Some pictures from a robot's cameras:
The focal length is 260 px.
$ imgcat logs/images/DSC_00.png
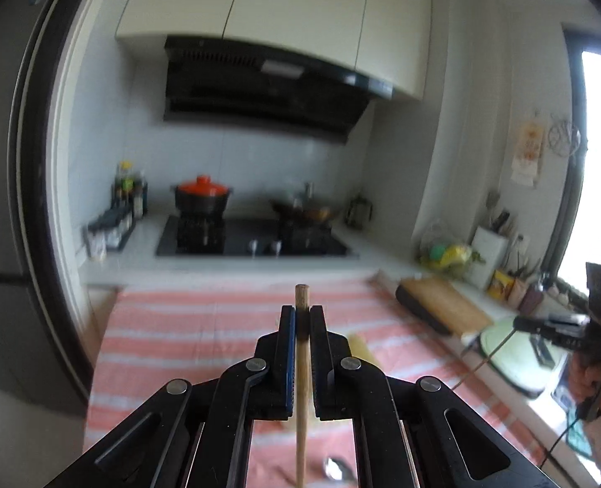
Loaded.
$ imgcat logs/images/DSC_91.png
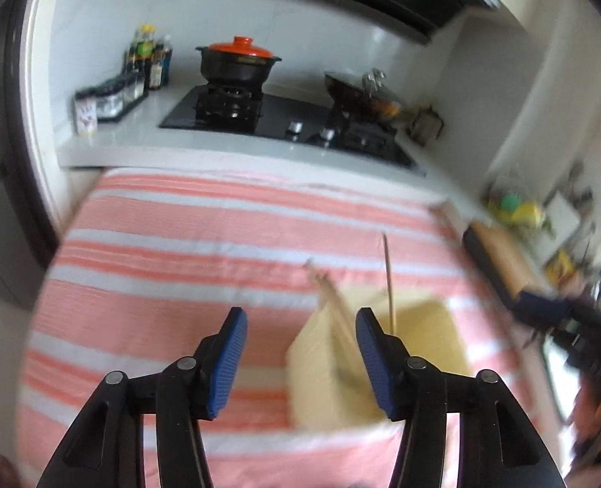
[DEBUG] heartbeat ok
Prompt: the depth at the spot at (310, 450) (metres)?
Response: Seen from the camera, the spot at (310, 450) lies at a depth of 0.215 meters.

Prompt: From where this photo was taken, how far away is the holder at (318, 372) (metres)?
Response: Seen from the camera, the holder at (318, 372) lies at a depth of 0.197 meters.

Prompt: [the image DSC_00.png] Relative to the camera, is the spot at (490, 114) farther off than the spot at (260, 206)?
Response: nope

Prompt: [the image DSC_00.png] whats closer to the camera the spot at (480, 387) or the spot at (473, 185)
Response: The nearer to the camera, of the spot at (480, 387) and the spot at (473, 185), is the spot at (480, 387).

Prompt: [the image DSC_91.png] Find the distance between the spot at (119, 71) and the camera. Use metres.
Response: By my estimate, the spot at (119, 71) is 0.524 meters from the camera.

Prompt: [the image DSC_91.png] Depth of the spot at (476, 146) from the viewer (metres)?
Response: From where the picture was taken, the spot at (476, 146) is about 0.744 meters away.

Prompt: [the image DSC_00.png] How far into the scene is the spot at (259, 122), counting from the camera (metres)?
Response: The camera sees the spot at (259, 122) at a depth of 1.033 meters.

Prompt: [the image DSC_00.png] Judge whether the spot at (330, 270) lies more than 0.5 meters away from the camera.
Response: yep

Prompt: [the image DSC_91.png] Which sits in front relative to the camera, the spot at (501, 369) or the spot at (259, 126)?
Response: The spot at (501, 369) and the spot at (259, 126) differ in depth, and the closer of them is the spot at (501, 369).

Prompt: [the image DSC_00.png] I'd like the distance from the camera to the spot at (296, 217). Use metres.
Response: By my estimate, the spot at (296, 217) is 0.973 meters from the camera.

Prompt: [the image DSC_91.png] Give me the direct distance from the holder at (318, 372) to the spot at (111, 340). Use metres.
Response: The 3D distance between the holder at (318, 372) and the spot at (111, 340) comes to 0.241 meters.

